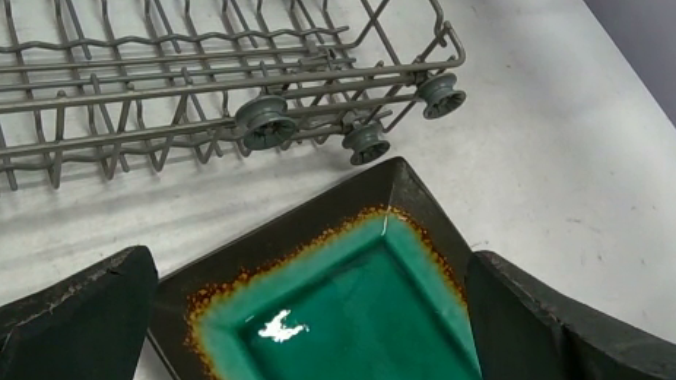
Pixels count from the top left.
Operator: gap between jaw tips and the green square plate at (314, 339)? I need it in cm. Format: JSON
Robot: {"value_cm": 19.2}
